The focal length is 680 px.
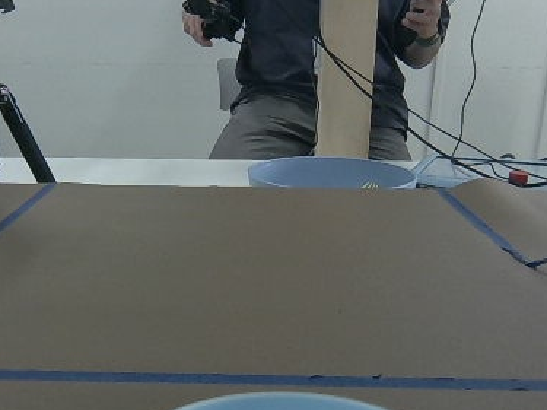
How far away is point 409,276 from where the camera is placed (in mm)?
462

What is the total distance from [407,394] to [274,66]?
1.41m

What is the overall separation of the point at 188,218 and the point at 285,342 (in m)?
0.25

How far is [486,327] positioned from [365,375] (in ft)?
0.32

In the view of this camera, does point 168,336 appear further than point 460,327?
No

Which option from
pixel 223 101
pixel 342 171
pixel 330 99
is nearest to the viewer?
pixel 342 171

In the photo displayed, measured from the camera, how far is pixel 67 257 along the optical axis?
482 millimetres

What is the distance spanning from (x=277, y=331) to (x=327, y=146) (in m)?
0.94

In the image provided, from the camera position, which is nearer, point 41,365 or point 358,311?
point 41,365

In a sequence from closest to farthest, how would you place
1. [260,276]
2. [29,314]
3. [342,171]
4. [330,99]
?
[29,314]
[260,276]
[342,171]
[330,99]

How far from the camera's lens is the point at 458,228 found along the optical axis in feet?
1.90

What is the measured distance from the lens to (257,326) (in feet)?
1.25

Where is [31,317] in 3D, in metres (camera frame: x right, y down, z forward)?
(-0.140, 0.065, 0.380)

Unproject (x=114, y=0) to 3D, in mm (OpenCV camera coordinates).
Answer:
(-564, -721, 2434)

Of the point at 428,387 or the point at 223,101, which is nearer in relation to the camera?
the point at 428,387

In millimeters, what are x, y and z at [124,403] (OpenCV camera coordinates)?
(-66, 89, 294)

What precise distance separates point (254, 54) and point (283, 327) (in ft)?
4.50

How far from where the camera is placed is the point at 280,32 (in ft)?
5.39

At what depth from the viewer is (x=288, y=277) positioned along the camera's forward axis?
0.45 meters

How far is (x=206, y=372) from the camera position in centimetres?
32.5

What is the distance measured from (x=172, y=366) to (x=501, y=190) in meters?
0.48

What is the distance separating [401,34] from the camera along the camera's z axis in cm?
159.7

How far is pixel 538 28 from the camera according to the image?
8.489 feet
